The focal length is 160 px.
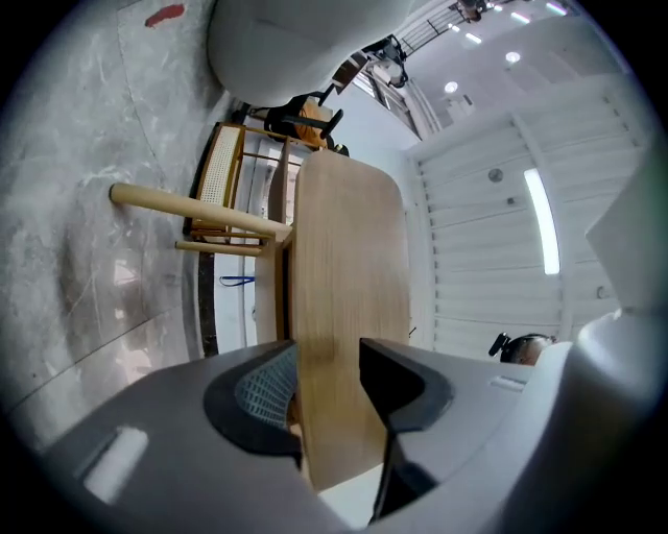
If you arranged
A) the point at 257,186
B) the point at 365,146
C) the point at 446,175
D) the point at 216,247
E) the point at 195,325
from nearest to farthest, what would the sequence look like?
the point at 216,247, the point at 195,325, the point at 257,186, the point at 365,146, the point at 446,175

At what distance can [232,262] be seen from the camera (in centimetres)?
97.8

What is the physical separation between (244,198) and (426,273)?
2589mm

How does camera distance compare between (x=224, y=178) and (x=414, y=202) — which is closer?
(x=224, y=178)

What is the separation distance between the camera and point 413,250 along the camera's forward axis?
2.46 m

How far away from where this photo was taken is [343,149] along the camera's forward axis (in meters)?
1.46

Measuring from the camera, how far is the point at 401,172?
7.647ft

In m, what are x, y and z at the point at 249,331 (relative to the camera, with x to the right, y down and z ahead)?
(-0.564, 0.466, 0.971)

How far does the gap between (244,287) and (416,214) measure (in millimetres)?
2714

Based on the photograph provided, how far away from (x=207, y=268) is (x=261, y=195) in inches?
26.54

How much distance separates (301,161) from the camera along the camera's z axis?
4.297 ft

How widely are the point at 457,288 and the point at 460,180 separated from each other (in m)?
1.75

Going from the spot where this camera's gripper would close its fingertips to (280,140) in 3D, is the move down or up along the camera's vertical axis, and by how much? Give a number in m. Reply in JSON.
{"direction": "up", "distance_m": 0.996}

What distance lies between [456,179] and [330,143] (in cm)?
219.8

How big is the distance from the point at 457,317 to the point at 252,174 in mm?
3212

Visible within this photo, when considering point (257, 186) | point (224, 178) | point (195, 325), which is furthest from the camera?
point (257, 186)

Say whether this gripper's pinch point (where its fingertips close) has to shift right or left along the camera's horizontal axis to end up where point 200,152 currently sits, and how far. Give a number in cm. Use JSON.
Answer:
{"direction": "left", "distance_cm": 68.5}

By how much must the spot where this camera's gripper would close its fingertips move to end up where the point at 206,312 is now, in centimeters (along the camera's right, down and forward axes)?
(-84.5, 27.1, 75.6)

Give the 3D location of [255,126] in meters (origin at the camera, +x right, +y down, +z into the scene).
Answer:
(-0.676, -1.218, 1.049)

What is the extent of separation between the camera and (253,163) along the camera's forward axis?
3.574ft

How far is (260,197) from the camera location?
1119 mm

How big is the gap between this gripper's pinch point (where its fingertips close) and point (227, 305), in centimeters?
111.9

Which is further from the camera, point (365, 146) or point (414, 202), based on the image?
point (414, 202)

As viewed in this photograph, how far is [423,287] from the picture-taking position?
2325 mm

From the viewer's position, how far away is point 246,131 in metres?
1.05

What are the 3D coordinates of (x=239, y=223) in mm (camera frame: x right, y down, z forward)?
(-184, -81, 284)

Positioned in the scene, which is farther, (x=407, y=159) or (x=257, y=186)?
(x=407, y=159)
